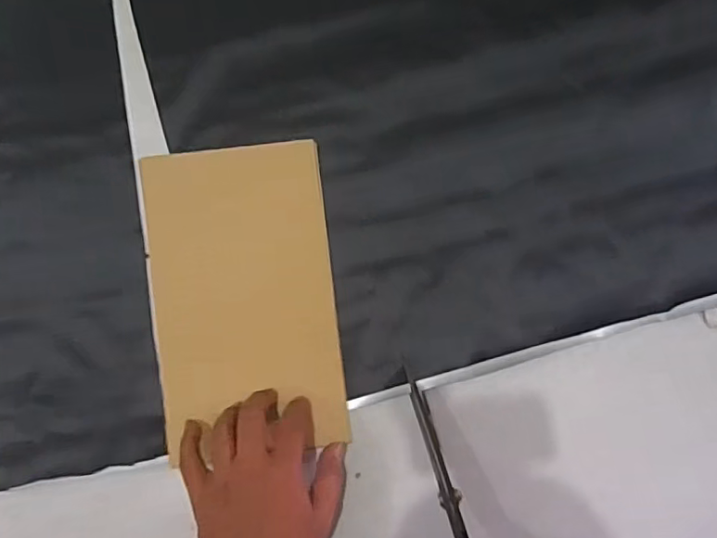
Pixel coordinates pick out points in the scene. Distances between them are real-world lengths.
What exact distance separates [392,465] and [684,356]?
270mm

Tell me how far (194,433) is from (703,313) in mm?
447

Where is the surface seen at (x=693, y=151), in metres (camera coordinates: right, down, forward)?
(0.307, -0.108, 0.510)

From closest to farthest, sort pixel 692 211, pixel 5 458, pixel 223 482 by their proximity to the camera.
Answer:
pixel 223 482, pixel 5 458, pixel 692 211

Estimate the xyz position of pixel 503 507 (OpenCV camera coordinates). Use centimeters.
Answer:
(12.2, 20.1, 46.8)

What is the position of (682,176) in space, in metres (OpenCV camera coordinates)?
(0.296, -0.084, 0.508)

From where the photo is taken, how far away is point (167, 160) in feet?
1.60

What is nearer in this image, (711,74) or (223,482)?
(223,482)

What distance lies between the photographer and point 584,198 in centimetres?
50.0

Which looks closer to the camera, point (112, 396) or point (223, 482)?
point (223, 482)

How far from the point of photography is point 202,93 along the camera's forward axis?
497 mm

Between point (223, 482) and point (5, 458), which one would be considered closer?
point (223, 482)

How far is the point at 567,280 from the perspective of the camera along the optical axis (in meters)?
0.48

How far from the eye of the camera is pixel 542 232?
19.40 inches

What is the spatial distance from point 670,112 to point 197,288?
18.10 inches

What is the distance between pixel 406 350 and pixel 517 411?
4.26 inches

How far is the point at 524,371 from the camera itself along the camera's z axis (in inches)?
18.99

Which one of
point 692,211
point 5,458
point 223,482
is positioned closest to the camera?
point 223,482

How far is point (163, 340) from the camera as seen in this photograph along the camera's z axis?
0.48 m

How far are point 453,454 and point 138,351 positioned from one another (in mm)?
287

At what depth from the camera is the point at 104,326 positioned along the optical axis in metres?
0.48

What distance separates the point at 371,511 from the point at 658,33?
1.645ft

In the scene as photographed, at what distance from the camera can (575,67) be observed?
20.27 inches
